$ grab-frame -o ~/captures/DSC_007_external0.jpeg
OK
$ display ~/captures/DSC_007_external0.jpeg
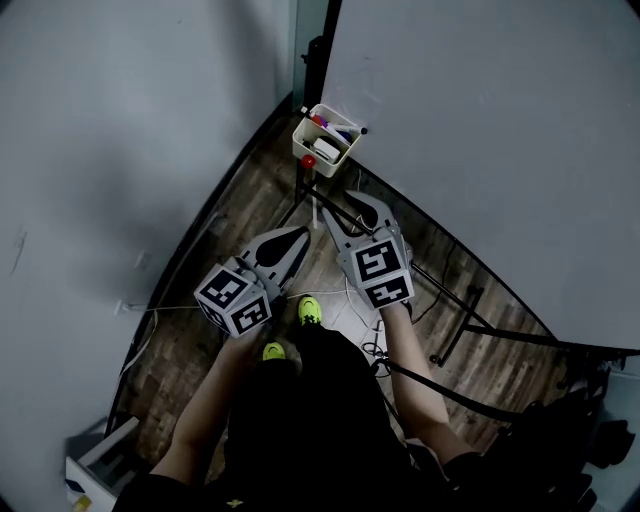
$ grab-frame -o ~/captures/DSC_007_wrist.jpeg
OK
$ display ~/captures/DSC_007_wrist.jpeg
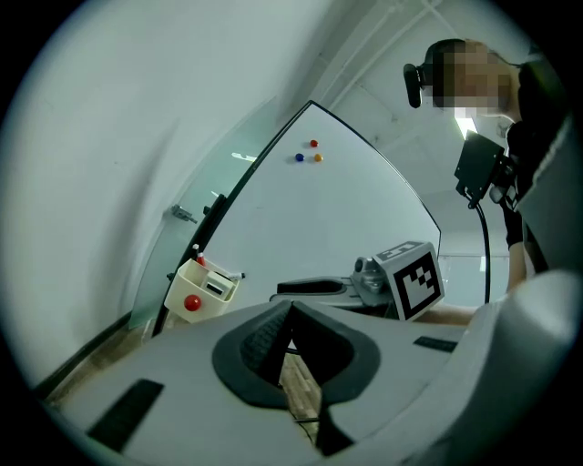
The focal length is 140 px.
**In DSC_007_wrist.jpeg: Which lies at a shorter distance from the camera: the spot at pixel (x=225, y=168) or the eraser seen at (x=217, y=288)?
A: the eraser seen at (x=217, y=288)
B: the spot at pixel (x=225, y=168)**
A

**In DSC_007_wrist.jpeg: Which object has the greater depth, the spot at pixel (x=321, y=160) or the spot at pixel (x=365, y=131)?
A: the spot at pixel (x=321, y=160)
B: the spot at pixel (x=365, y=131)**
B

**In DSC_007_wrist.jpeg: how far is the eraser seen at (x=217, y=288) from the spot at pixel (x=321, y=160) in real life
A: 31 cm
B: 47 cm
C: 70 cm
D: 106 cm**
B

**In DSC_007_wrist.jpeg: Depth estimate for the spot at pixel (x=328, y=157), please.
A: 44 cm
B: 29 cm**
A

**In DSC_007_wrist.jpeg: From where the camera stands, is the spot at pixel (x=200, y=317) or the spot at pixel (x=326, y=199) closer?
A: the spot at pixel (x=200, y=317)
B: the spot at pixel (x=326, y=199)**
A

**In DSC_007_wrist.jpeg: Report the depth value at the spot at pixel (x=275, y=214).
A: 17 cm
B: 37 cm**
B

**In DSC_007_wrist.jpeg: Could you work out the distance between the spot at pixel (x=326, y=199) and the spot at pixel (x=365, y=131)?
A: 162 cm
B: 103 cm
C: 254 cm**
C

